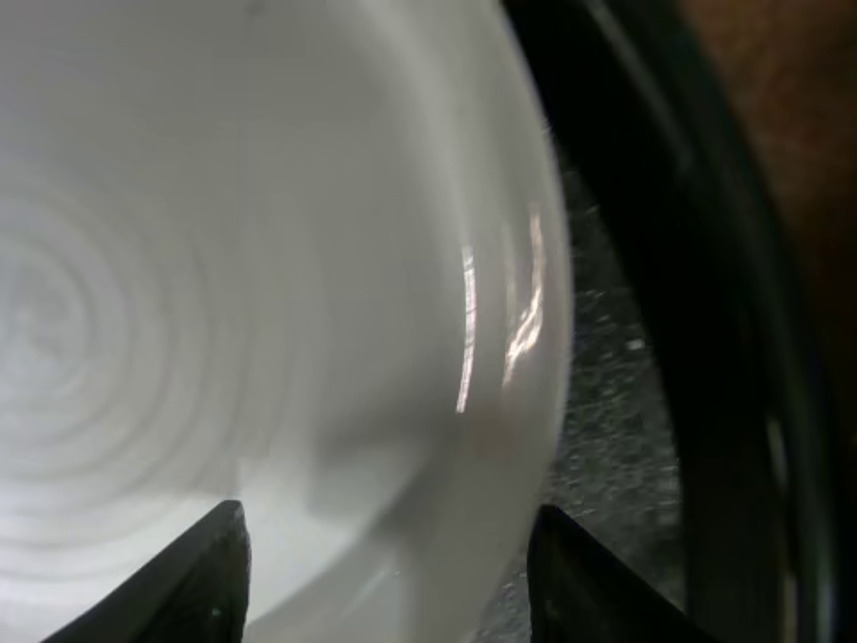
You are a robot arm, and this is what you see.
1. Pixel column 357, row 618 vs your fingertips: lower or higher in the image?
lower
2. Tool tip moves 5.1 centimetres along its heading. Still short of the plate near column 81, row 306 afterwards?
no
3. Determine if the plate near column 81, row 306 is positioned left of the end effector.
yes
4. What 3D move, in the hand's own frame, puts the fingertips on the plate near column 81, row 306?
left by 5.5 centimetres / up by 3.0 centimetres / forward by 2.5 centimetres
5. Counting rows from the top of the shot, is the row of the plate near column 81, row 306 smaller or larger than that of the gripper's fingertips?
smaller
